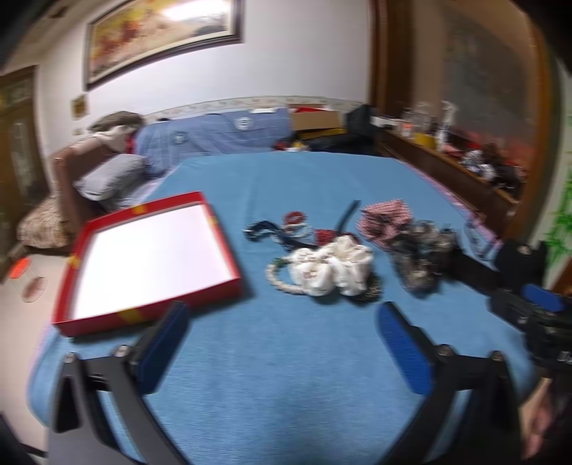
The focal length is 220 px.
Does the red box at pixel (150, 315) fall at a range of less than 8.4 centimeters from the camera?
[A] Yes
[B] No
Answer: B
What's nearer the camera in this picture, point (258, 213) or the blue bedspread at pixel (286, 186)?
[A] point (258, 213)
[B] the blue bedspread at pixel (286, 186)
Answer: A
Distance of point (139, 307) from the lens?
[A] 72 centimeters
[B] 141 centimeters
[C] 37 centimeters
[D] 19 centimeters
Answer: D
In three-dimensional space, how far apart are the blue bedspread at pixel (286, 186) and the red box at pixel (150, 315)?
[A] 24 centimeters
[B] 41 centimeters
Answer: B
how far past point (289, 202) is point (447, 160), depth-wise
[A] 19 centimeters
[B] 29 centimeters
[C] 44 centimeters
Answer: A
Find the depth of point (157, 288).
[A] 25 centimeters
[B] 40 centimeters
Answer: A
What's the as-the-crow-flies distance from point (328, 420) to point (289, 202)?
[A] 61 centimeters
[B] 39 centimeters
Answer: B
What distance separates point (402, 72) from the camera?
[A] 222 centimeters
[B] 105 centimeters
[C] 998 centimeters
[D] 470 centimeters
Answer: B
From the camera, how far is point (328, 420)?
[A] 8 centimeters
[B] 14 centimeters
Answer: B
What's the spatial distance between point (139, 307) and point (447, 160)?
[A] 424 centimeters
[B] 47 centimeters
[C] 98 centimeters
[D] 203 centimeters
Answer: C
